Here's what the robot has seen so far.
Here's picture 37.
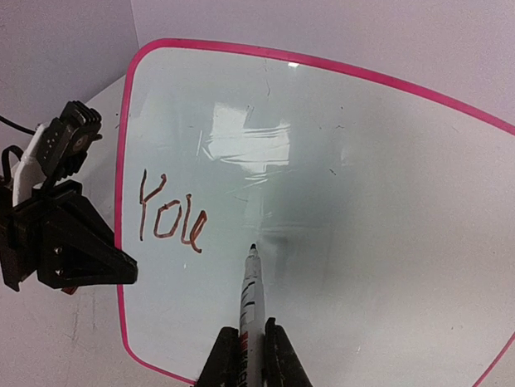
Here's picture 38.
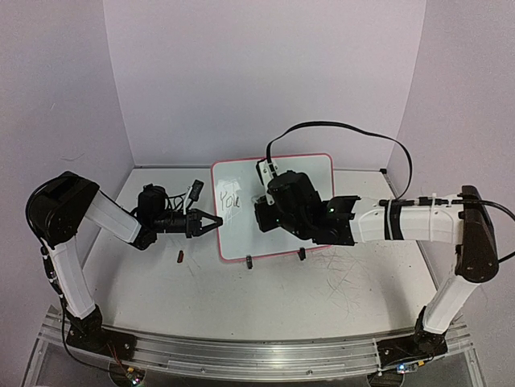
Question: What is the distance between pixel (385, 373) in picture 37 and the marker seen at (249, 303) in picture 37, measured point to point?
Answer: ~6.6 inches.

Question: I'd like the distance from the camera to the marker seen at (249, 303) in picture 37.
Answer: ~4.3 inches.

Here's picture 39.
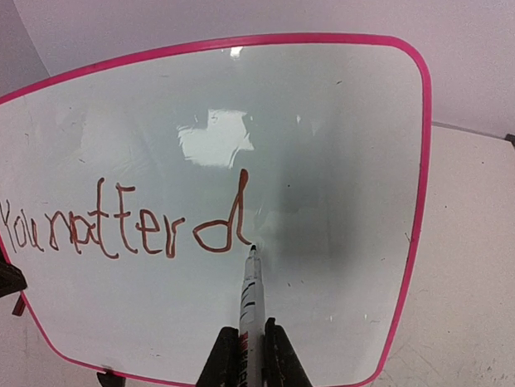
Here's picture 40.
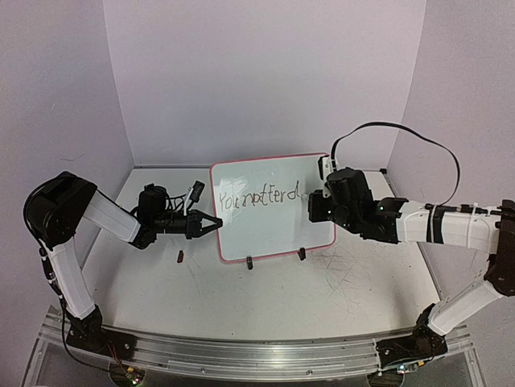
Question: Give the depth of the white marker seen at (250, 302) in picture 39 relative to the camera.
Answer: ~4.3 inches.

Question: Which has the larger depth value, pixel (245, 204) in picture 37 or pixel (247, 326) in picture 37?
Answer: Pixel (245, 204) in picture 37.

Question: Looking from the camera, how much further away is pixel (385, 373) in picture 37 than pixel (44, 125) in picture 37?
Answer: ~1.2 inches.

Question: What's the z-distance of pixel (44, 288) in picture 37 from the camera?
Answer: ~11.5 inches.

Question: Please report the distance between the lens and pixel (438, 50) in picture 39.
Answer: ~14.6 inches.

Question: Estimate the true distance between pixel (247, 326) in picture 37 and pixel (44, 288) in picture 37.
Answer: ~13.8 inches.

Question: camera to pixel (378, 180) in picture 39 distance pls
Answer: ~6.1 inches.

